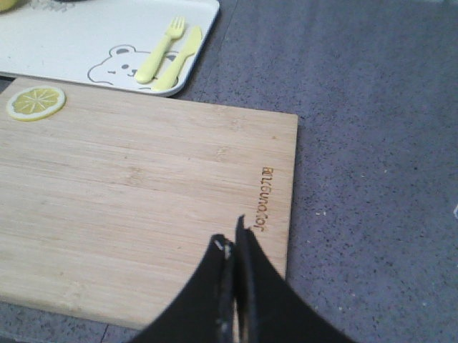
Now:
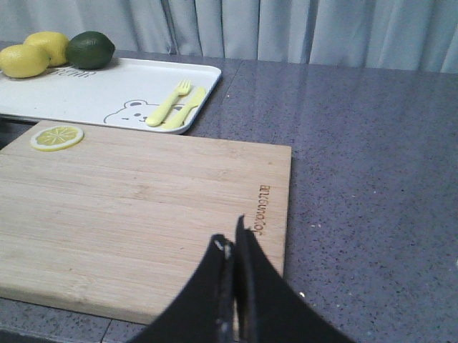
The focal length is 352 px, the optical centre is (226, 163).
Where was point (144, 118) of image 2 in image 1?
[134, 71]
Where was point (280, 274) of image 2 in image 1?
[282, 276]
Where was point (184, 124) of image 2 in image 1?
[178, 82]
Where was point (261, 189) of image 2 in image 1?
[263, 172]
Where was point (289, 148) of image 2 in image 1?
[295, 117]
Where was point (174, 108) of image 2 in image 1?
[166, 57]
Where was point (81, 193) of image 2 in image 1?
[68, 177]
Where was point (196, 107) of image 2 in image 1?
[192, 56]
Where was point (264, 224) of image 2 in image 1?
[266, 217]
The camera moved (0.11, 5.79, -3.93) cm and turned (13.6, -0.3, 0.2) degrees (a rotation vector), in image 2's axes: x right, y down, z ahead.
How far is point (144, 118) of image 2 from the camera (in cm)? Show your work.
Same point in image 1: (134, 71)
Lens distortion: small
Without the rotation = (134, 71) rotated by (-13.6, 0.3, -0.2) degrees = (139, 157)
Parallax in y = 157 − 118 = 39 px
Pixels from centre = 157 − 163 = -6 px
Depth = (focal length × move down − pixels from centre × move ahead) ÷ parallax = (352 × 5.79 − (-6) × (-3.93)) ÷ 39 = (2038.08 − 23.58) ÷ 39 = 2014.5 ÷ 39 = 51.7 cm
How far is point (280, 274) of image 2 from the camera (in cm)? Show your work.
Same point in image 1: (282, 276)
Lens distortion: small
Without the rotation = (282, 276) rotated by (-13.6, 0.3, -0.2) degrees = (291, 378)
Parallax in y = 378 − 274 = 104 px
Pixels from centre = 378 − 163 = 215 px
Depth = (focal length × move down − pixels from centre × move ahead) ÷ parallax = (352 × 5.79 − 215 × (-3.93)) ÷ 104 = (2038.08 − (-844.95)) ÷ 104 = 2883.03 ÷ 104 = 27.7 cm
